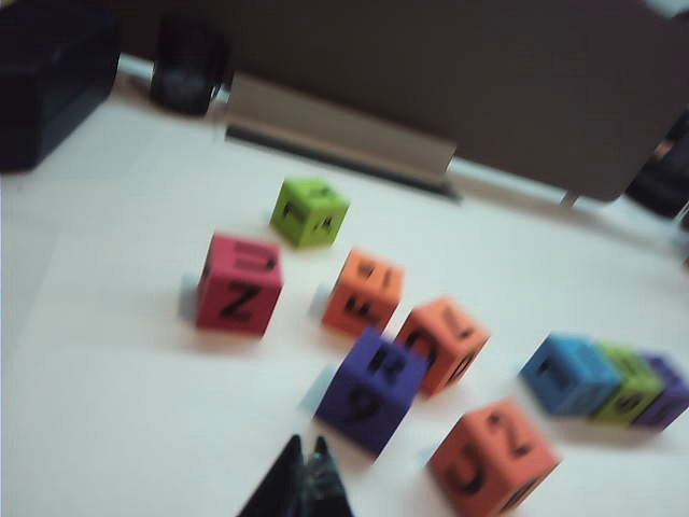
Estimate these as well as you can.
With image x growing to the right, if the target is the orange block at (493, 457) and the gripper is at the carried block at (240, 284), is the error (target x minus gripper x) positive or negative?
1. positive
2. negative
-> 1
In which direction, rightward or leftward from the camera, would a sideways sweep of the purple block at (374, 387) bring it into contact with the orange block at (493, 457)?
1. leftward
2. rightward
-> 2
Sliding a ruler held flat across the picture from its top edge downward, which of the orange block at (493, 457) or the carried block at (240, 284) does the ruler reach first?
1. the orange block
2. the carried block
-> 2
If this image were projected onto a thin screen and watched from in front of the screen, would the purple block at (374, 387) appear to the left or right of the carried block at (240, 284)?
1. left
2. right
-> 2
